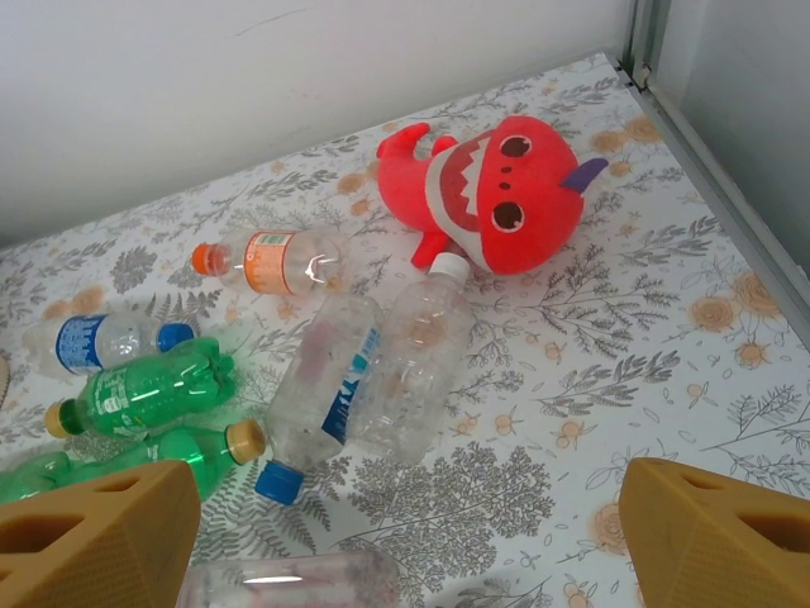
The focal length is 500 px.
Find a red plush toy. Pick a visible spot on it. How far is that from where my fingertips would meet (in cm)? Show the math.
Where the fingertips would meet: at (409, 484), depth ≈ 9.4 cm
Red plush toy: at (499, 193), depth ≈ 36.9 cm
Ahead = object depth - fingertip depth = 36.9 - 9.4 = 27.5 cm
Right of the fingertips ≈ 6.8 cm
Down from the fingertips ≈ -11.5 cm
Total distance = √(ahead² + right² + down²) = √(27.5² + 6.8² + (-11.5)²) = 30.6 cm
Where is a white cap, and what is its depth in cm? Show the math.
Location: (451, 265)
Edges: (434, 260), (469, 273)
Span in pixels = √((469 - 434)² + (273 - 260)²) = 37 px
True span ≈ 2.9 cm
Depth = focal length · true span / span in pixels = 500 · 2.9 / 37 = 39.2 cm
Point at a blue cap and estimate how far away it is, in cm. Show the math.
Location: (280, 481)
Edges: (261, 474), (297, 491)
Span in pixels = √((297 - 261)² + (491 - 474)²) = 40 px
True span ≈ 2.8 cm
Depth = focal length · true span / span in pixels = 500 · 2.8 / 40 = 35.0 cm
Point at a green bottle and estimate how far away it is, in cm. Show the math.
Location: (139, 395)
Edges: (46, 429), (234, 362)
Span in pixels = √((234 - 46)² + (429 - 362)²) = 200 px
True span ≈ 16.3 cm
Depth = focal length · true span / span in pixels = 500 · 16.3 / 200 = 40.8 cm
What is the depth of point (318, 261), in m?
0.429
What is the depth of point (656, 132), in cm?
47.1
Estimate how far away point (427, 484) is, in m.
0.359
